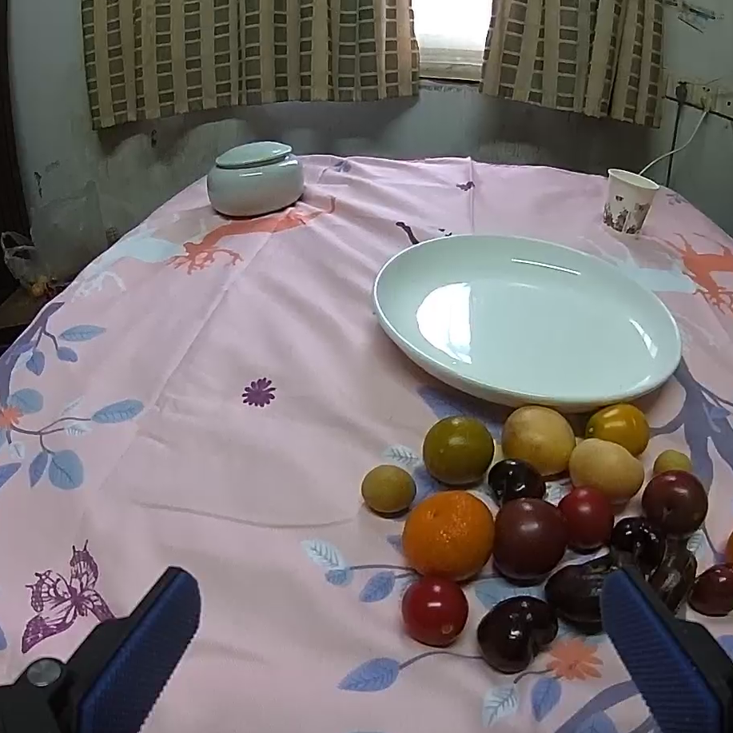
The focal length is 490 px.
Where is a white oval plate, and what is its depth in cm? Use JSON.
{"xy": [511, 320], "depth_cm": 40.3}
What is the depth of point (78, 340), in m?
0.378
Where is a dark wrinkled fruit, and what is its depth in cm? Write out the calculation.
Pixel: (511, 479)
Endpoints: (488, 485), (540, 475)
Apparent size = √((540 - 488)² + (485 - 475)²) = 53 px
Physical size ≈ 2.9 cm
Depth = focal length · physical size / apparent size = 490 · 2.9 / 53 = 26.8 cm
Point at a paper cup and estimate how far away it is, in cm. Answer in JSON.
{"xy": [631, 193], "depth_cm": 52.8}
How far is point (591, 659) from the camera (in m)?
0.198
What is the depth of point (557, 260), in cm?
45.9
